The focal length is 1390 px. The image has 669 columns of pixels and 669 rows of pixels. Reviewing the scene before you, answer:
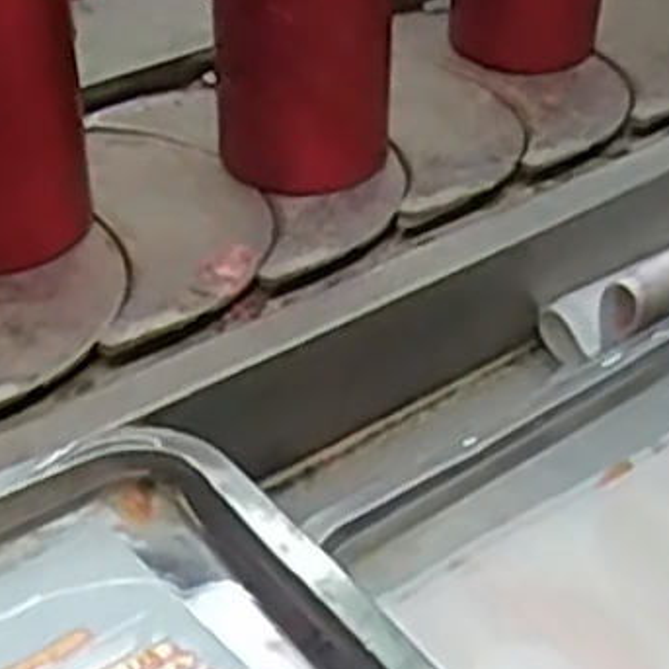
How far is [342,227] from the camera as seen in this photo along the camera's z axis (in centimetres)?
62.8

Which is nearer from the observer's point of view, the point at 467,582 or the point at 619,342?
the point at 467,582

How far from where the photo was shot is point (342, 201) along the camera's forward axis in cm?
64.3

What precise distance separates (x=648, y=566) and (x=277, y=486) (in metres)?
0.160

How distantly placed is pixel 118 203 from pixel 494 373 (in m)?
0.190

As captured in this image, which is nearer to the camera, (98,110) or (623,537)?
(623,537)

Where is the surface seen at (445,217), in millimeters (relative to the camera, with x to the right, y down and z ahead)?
(51, -54, 633)

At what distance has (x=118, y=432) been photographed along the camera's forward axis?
475 mm

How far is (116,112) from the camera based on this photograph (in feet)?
2.298

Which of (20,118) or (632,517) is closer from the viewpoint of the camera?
(632,517)

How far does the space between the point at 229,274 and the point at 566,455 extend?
6.36 inches

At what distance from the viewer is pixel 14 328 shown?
56.6 centimetres

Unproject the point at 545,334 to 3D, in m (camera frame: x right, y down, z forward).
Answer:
(0.098, 0.000, 0.645)

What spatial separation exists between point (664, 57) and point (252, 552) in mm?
437

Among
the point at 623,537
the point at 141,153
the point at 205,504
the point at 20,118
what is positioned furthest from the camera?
the point at 141,153

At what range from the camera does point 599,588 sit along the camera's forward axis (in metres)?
0.493

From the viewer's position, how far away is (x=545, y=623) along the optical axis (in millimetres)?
479

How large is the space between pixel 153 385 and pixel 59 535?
0.096 metres

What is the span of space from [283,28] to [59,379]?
0.181 metres

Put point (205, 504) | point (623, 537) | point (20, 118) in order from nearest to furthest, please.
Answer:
point (205, 504)
point (623, 537)
point (20, 118)

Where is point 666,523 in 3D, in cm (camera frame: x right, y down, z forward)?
(12.3, 7.0, 51.8)

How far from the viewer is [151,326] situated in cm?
56.1

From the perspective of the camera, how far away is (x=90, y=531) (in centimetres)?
45.7
